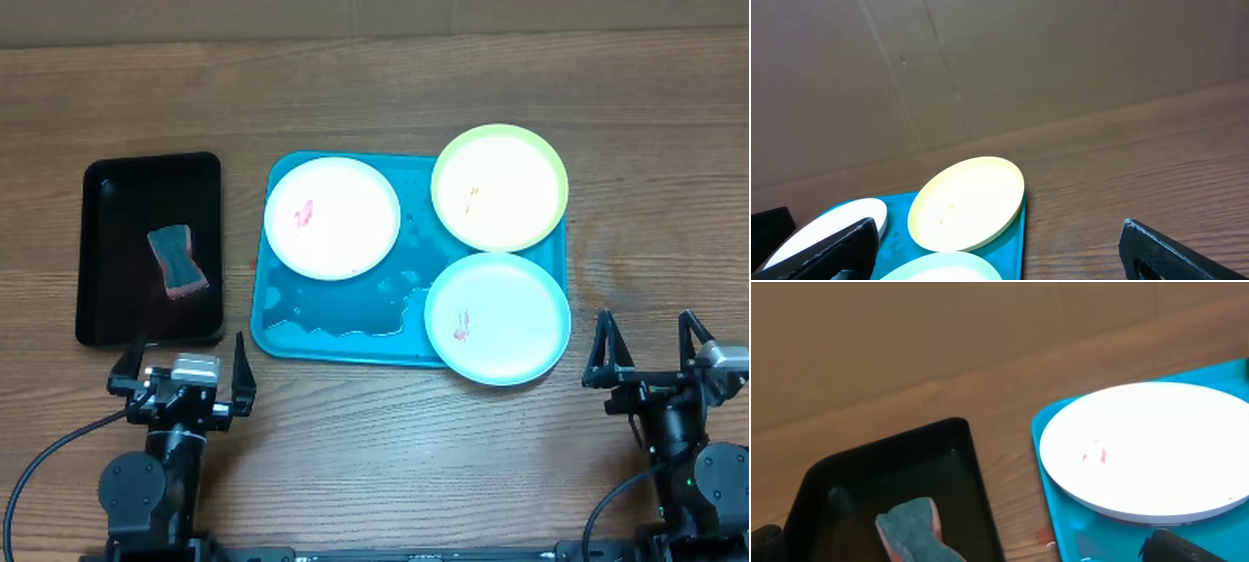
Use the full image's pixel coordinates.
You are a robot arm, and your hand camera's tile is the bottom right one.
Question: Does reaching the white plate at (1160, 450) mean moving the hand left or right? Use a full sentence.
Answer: The white plate at (1160, 450) lies to the gripper's right.

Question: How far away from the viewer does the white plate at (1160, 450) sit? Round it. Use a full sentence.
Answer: The depth of the white plate at (1160, 450) is 33 centimeters.

